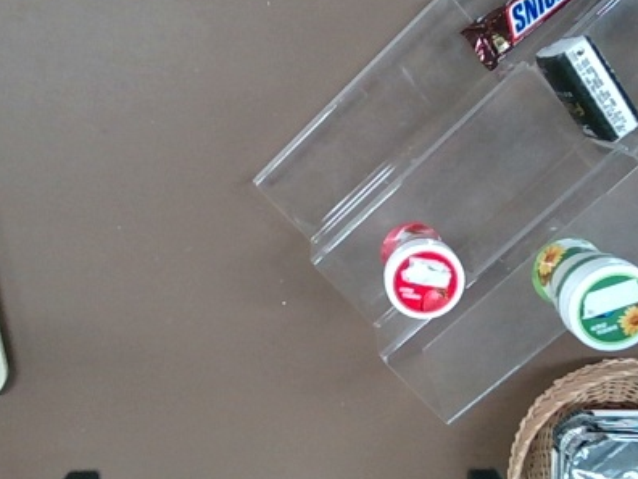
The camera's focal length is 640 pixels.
Of the surface at column 632, row 4 and the surface at column 534, row 465, is the latter farther from the camera?
Yes
what depth is the surface at column 91, row 313 at
Report lengths in inches.
24.9
Guess how far the surface at column 34, row 299 is from the lens. Report lengths in inches.
24.9
What's the z-distance of the surface at column 240, row 41 from the camera (inches)?
22.2
